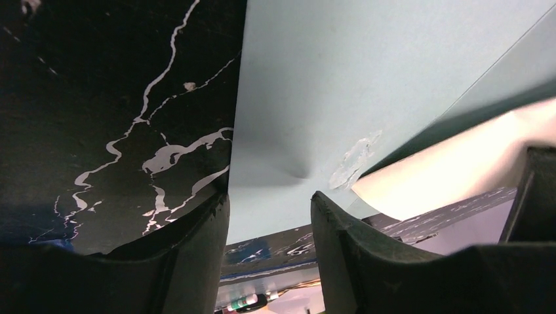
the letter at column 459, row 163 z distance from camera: 15.9 cm.
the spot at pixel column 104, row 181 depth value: 10.8 cm.
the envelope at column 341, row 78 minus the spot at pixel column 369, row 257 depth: 3.6 cm.
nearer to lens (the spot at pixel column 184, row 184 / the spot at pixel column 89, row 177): The spot at pixel column 89, row 177.
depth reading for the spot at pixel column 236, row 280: 40.6 cm.
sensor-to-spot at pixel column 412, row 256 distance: 6.3 cm.
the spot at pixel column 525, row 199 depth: 15.2 cm.
